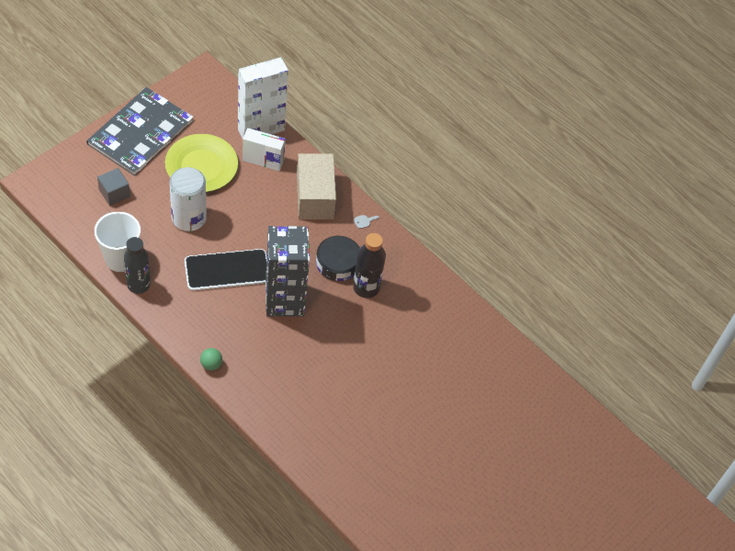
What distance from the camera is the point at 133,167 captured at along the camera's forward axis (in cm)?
264.8

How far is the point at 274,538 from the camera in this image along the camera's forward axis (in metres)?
3.063

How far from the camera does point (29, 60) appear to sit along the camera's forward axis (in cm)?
374.0

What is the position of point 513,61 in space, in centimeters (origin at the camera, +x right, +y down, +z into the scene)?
(41.5, -61.1, 389.4)

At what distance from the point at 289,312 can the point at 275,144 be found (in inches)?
13.72

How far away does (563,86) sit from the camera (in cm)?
385.9

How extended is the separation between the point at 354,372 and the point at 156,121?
0.670 metres

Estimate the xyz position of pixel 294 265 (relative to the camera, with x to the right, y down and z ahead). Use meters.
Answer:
(-0.127, -0.017, 2.370)

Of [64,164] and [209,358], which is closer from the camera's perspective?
[209,358]

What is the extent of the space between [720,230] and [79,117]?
173.6cm

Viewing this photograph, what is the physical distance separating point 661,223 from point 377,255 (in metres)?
1.411

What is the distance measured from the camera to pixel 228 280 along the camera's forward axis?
8.316ft

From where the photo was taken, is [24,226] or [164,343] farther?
[24,226]

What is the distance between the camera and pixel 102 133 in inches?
105.73

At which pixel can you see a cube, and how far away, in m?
(113, 186), 2.581 m

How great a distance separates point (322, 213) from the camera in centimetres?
261.9

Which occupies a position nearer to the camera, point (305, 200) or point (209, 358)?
point (209, 358)

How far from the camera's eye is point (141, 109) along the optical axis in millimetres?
2726

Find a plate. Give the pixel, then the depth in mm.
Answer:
(204,159), 2685 mm
